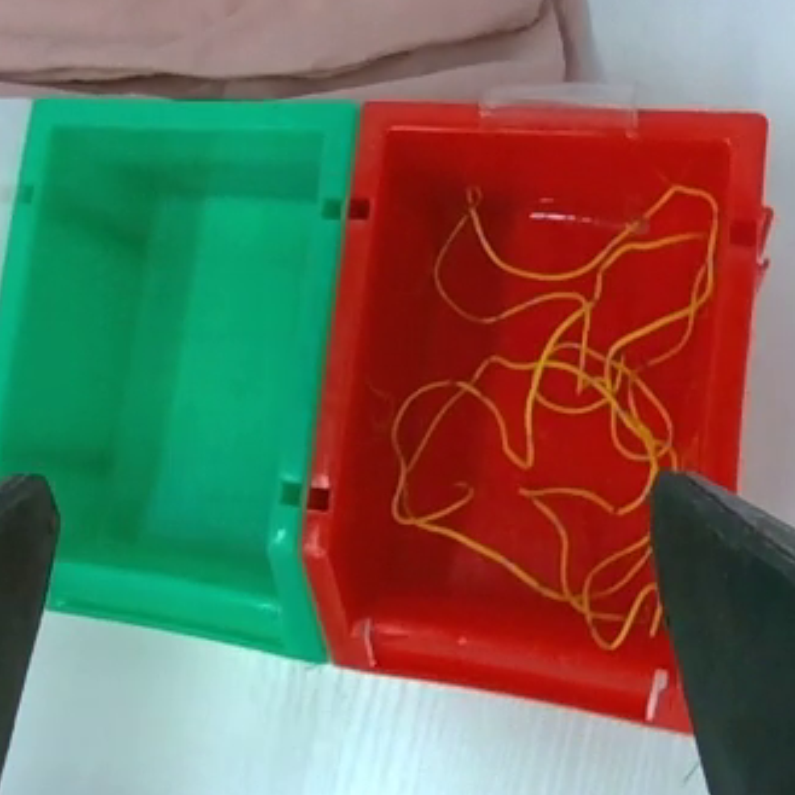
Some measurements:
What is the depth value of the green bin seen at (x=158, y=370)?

About 42 centimeters

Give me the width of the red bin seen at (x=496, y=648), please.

About 12 centimeters

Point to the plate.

Not visible

